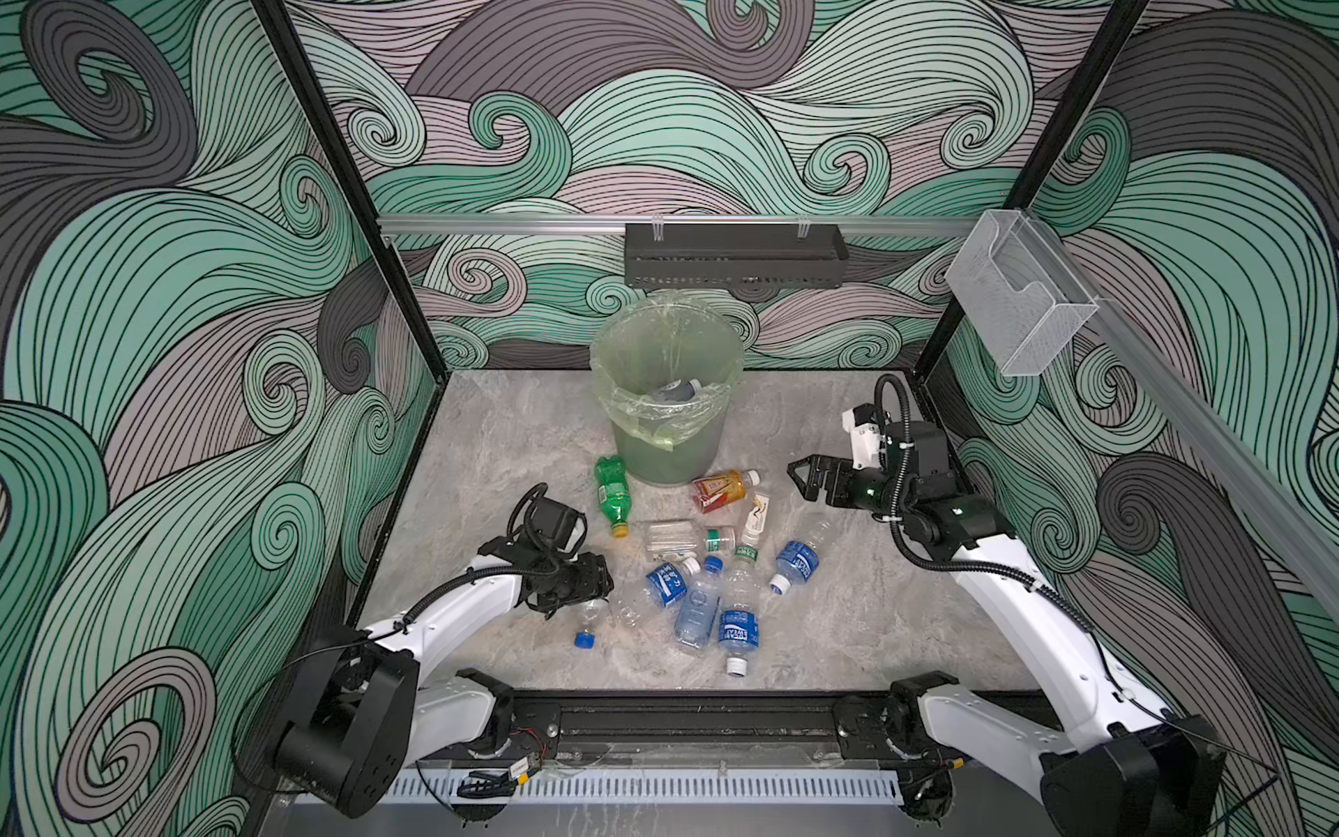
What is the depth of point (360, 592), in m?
0.94
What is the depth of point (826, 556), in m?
0.93
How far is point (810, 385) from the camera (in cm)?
122.2
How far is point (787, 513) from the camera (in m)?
0.99
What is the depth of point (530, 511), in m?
0.70
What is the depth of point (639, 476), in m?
1.02
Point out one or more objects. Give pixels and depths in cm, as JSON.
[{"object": "clear bottle green cap", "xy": [665, 538], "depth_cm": 94.7}, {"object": "clear blue tinted bottle", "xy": [698, 610], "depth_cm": 81.4}, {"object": "green bottle yellow cap", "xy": [616, 500], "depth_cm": 94.6}, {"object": "grey mesh waste bin", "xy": [664, 365], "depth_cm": 104.4}, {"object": "green plastic bin liner", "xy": [663, 360], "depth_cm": 103.8}, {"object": "red yellow tea bottle", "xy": [712, 494], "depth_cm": 95.6}]
